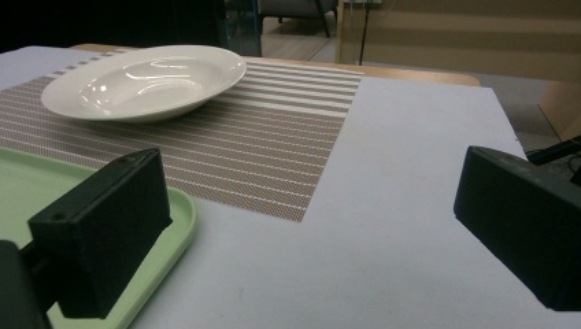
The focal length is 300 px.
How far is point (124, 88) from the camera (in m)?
0.368
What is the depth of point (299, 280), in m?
0.167
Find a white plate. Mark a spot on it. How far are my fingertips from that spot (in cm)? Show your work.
Where the fingertips would meet: pixel (313, 181), depth: about 11.2 cm
White plate: pixel (144, 78), depth: about 38.9 cm
Forward = object depth - fingertip depth = 38.9 - 11.2 = 27.7 cm
Right of the fingertips: about -19.9 cm
Down from the fingertips: about -11.9 cm
Straight-line distance = sqrt(forward^2 + right^2 + down^2) = sqrt(27.7^2 + (-19.9)^2 + (-11.9)^2) = 36.1 cm
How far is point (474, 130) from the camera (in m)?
0.287
